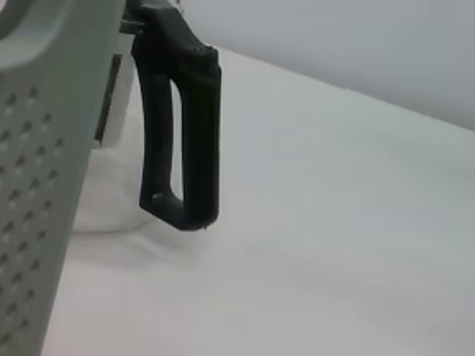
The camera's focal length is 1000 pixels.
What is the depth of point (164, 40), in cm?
47.1
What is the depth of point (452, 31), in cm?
86.8
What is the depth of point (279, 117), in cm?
75.2
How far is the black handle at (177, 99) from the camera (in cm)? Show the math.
Real size: about 11.1 cm
Opposite edges: (169, 2), (188, 229)
Apparent size = sqrt((188 - 169)^2 + (229 - 2)^2) = 228 px
Depth = focal length * real size / apparent size = 1000 * 11.1 / 228 = 48.7 cm
